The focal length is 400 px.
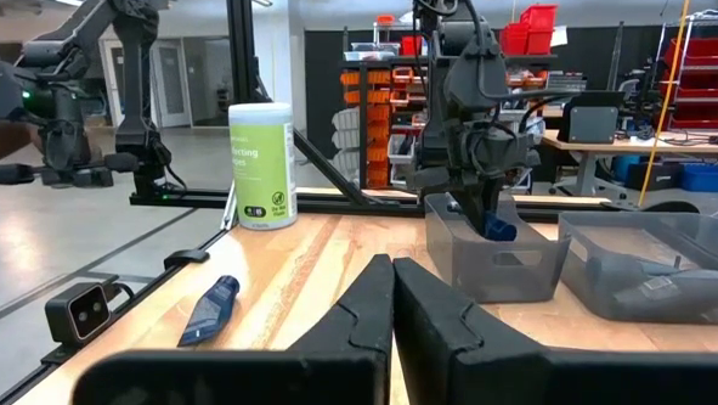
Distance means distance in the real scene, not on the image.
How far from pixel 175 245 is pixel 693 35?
16.488 ft

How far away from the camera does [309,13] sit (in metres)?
4.58

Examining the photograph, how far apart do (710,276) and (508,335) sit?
1.597 feet

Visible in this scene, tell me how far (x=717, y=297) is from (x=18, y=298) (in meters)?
2.66

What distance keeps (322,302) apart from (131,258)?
240.3 centimetres

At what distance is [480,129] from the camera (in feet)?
1.55

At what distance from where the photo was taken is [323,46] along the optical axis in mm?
4271

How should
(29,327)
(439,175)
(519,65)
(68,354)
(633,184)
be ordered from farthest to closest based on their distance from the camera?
1. (633,184)
2. (519,65)
3. (29,327)
4. (439,175)
5. (68,354)

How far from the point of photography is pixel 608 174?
12.074 ft

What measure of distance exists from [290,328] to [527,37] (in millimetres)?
2114

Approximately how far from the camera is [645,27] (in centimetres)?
376.6

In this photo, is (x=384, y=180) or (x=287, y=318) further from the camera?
(x=384, y=180)

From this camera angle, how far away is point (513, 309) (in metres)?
0.45

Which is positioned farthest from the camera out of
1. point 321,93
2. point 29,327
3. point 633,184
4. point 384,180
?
point 321,93

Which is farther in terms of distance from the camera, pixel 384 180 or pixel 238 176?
pixel 384 180

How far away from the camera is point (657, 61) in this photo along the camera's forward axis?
11.570 ft

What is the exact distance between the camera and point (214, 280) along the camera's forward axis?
0.52 m

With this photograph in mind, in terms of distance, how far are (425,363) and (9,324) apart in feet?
7.88

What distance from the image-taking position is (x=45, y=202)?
3466 mm

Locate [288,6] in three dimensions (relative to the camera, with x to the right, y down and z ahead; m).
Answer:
(-0.816, -2.262, 4.539)

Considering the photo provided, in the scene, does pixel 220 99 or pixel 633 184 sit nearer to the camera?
pixel 633 184

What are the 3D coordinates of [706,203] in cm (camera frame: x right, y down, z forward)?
(292.2, 1.0, 336.4)

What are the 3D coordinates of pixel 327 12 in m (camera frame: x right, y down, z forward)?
(-0.366, -2.189, 4.547)
